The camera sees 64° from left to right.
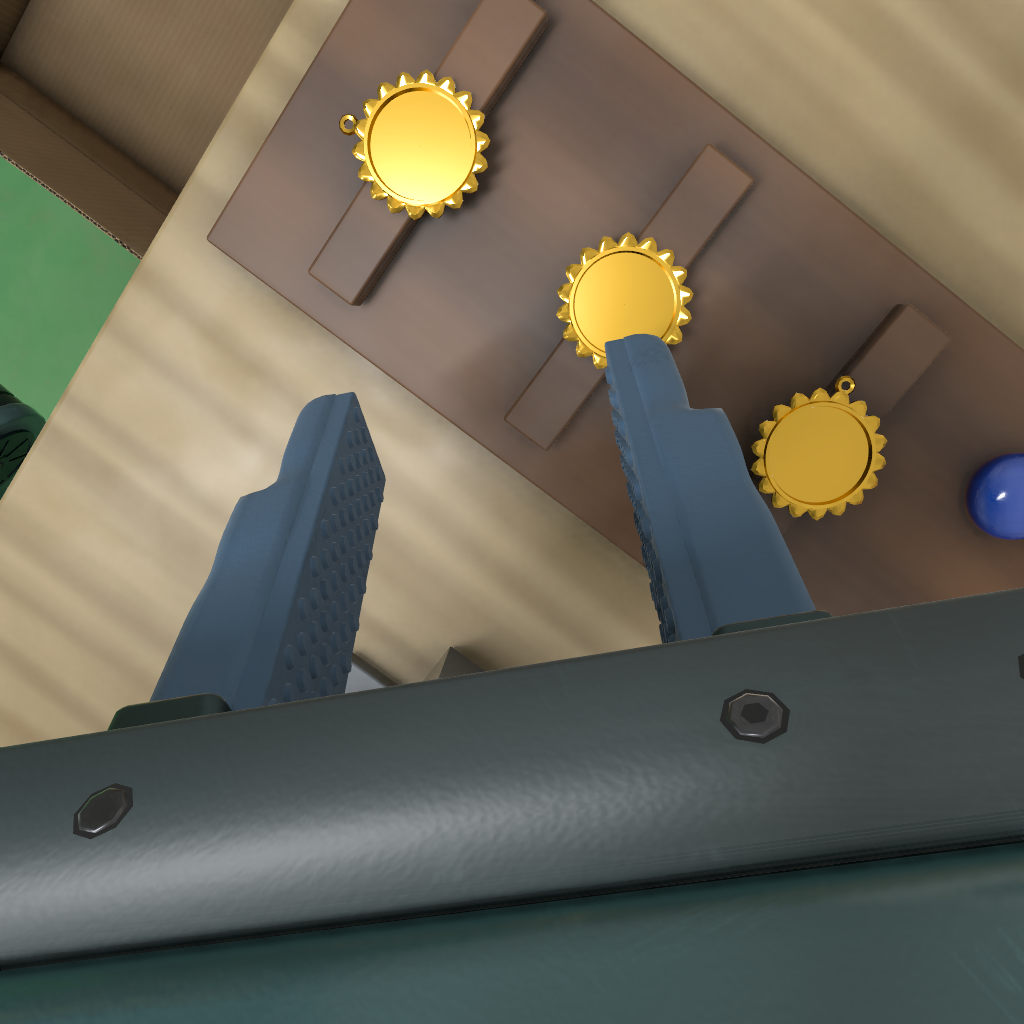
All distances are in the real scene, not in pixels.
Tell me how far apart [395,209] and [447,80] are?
0.030 metres

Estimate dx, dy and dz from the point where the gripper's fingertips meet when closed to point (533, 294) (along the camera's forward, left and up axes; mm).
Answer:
(55, -10, 36)

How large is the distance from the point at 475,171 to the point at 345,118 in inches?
1.28

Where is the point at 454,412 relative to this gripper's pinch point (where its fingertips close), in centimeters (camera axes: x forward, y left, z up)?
(6.3, 1.1, 0.8)

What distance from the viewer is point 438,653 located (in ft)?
0.783

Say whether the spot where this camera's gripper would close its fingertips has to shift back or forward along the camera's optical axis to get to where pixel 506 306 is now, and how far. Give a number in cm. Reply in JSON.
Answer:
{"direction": "forward", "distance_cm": 5.6}

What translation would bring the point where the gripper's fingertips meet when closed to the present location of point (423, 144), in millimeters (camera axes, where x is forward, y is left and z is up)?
(40, 16, 67)

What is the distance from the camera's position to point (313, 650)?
0.106 meters

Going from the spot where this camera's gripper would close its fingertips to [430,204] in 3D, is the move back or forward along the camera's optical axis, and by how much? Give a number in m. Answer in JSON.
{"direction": "forward", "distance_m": 0.042}

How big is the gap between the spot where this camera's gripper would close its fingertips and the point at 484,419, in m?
0.063

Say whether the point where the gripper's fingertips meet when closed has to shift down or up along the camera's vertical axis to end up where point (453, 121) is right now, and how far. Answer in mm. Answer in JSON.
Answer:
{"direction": "up", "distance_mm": 72}

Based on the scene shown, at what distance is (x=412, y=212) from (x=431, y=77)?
2.9cm

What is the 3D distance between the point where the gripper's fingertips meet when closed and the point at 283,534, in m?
0.052

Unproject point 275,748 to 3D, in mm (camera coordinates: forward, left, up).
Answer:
(66, 19, -19)

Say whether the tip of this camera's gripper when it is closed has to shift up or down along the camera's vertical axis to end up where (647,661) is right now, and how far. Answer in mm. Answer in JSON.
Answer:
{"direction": "down", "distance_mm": 30}

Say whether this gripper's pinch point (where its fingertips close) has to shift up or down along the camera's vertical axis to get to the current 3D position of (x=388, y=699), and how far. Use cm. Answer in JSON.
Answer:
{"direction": "down", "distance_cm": 3.4}

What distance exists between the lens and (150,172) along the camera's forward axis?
38.77 inches

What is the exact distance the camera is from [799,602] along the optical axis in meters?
0.084

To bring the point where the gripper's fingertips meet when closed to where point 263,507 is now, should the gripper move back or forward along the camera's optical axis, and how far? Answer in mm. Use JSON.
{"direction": "back", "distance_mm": 31}

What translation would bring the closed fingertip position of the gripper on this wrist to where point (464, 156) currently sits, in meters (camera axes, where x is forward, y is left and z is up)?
(0.040, 0.007, 0.064)
